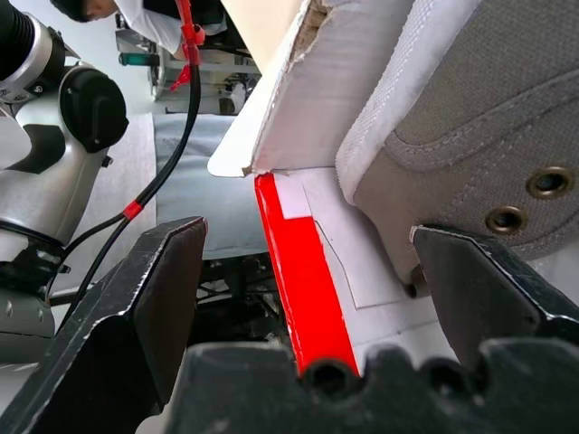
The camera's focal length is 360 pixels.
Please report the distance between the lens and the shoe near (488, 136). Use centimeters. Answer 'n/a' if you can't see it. It's about 8.1 cm away.
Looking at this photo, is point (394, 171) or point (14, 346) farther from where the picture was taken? I'd go with point (14, 346).
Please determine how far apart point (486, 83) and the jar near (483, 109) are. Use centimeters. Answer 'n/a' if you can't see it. n/a
